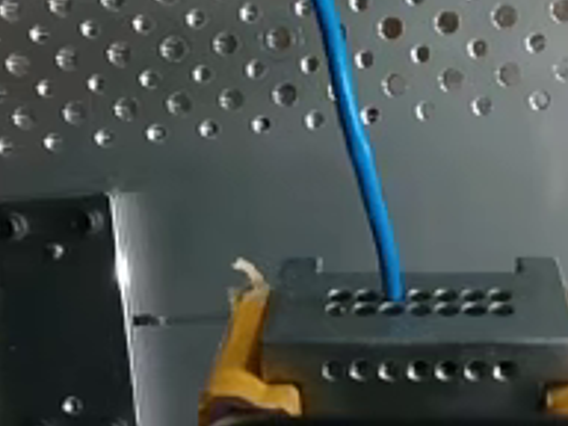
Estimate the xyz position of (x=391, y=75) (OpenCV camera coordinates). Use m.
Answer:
(0.038, -0.049, 0.311)

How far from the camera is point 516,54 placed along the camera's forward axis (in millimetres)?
298

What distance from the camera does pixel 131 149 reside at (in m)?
0.339

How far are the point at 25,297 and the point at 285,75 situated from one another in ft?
0.430

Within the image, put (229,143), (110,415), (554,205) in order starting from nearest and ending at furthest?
(554,205) < (229,143) < (110,415)

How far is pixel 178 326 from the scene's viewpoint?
34.4 cm

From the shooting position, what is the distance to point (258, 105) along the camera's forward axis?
32.5 centimetres

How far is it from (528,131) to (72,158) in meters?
0.169

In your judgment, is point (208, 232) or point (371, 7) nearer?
point (371, 7)

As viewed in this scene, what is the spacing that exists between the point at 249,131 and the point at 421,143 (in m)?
0.063

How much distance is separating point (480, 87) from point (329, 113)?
0.179 feet

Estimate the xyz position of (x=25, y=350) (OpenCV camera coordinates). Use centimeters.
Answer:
(-9.7, 5.2, 35.8)

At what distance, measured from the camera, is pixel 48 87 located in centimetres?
34.7

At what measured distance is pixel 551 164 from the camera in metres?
0.300

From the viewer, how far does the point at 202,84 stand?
32.9 cm

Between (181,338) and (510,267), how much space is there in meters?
0.126

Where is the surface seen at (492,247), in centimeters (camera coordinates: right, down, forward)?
(7.4, 1.2, 30.9)

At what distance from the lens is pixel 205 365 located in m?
0.343

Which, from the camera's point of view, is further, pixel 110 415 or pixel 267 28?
pixel 110 415

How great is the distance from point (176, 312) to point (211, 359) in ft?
0.073

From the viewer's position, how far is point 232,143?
0.329m

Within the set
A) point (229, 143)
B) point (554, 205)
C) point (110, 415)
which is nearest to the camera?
point (554, 205)

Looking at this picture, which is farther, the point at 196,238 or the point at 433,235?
the point at 196,238
